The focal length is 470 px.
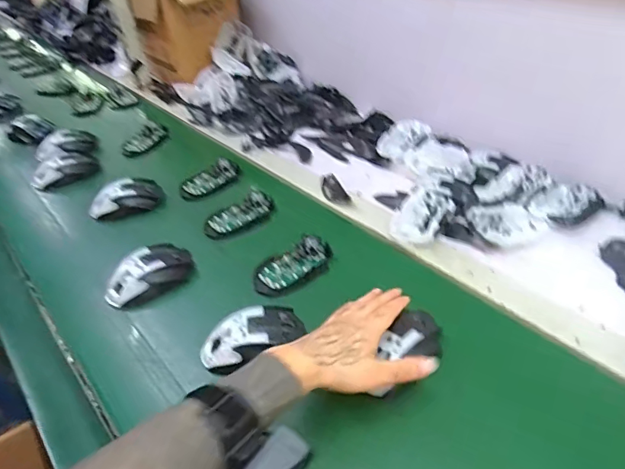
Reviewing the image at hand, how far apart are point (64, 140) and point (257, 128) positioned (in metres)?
0.397

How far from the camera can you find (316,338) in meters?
0.444

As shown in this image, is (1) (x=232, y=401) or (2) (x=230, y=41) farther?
(2) (x=230, y=41)

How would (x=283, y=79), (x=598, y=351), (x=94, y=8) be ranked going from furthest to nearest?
(x=94, y=8) → (x=283, y=79) → (x=598, y=351)

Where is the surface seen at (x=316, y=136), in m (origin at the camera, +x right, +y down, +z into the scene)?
(0.010, -0.199, 0.949)

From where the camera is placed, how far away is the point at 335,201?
766 mm

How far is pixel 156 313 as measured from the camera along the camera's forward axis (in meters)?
0.629

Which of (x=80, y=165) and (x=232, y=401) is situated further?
(x=80, y=165)

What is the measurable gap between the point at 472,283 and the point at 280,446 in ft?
1.119

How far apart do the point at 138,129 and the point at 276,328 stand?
27.76 inches

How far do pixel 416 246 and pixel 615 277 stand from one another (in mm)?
253

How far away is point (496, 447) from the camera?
0.388m

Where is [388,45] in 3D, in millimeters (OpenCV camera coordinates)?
(179, -438, 1079)

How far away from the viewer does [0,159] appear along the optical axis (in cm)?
103.2

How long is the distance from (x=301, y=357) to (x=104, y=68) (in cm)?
136.5

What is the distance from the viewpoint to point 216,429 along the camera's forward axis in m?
0.357

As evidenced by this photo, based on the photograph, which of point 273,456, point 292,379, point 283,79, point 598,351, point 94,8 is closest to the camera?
point 273,456

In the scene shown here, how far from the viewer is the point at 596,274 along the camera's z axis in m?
0.576

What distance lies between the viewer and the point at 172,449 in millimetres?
332

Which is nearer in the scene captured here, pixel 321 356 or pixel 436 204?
pixel 321 356

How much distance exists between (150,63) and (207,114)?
0.298 m

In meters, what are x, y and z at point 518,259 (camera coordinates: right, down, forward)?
(0.279, 0.035, 0.616)

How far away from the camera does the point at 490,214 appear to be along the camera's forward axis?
2.146 feet
